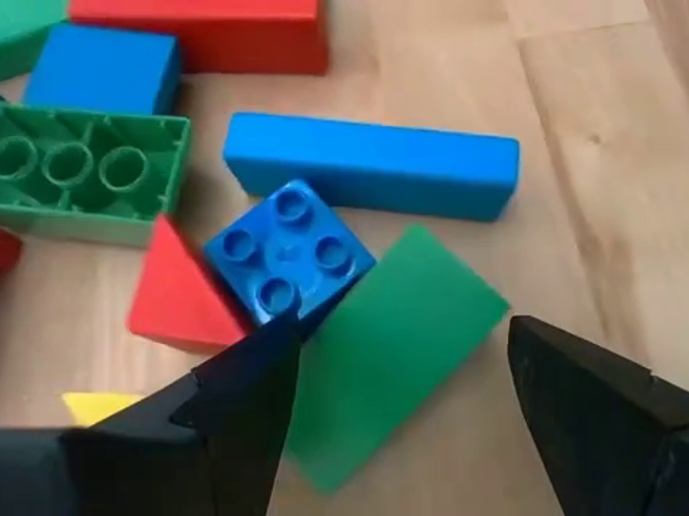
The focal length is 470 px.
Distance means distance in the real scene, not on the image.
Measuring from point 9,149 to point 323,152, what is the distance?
8.7 cm

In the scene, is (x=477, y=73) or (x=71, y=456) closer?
(x=71, y=456)

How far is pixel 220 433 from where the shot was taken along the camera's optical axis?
62mm

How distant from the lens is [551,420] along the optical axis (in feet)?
0.283

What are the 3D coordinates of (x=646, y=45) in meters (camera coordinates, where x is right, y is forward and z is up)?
(0.101, 0.150, 0.071)

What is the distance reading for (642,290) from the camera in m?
0.125

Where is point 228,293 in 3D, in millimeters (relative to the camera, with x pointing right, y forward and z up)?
(-28, 114, -9)

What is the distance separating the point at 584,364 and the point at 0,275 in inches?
6.19

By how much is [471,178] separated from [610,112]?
0.214 ft

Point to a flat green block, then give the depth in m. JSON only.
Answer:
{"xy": [396, 353], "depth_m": 0.107}

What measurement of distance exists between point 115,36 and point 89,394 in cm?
10.5

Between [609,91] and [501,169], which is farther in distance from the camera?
[609,91]

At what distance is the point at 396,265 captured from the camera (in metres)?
0.109

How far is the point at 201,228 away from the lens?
0.460ft

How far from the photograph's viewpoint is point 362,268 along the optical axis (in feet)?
0.375

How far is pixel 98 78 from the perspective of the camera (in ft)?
0.447

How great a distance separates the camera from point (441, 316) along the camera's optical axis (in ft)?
0.350

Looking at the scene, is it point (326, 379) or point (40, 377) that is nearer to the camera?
point (326, 379)
